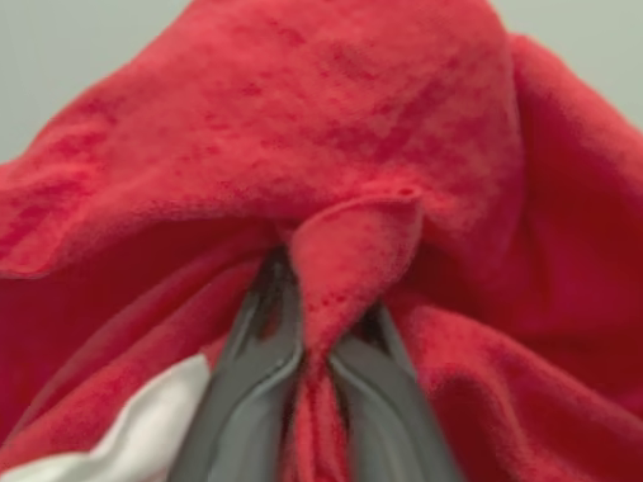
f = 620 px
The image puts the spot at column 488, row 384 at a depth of 8.4 cm.
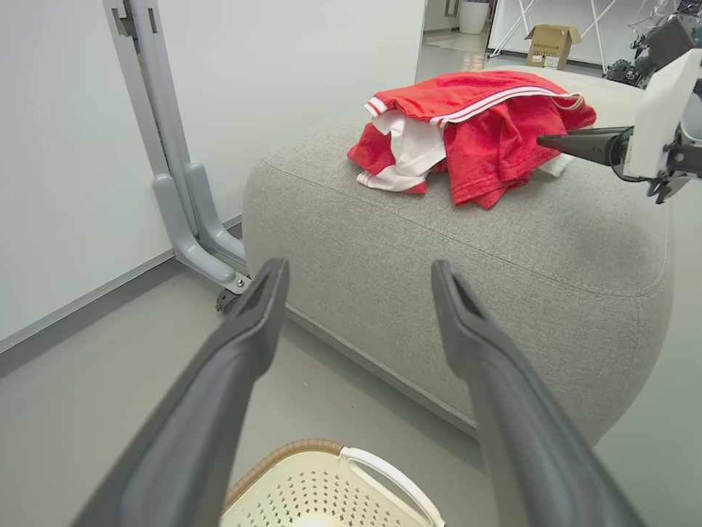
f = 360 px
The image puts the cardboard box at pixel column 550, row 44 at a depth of 268.9 cm.
